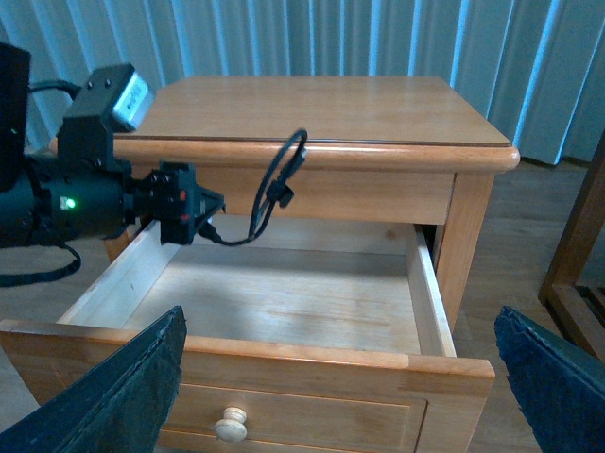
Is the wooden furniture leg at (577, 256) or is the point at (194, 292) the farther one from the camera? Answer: wooden furniture leg at (577, 256)
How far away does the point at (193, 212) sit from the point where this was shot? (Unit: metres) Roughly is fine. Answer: 0.28
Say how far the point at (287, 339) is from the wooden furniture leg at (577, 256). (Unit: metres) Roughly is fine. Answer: 0.74
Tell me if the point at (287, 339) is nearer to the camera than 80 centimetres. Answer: Yes.
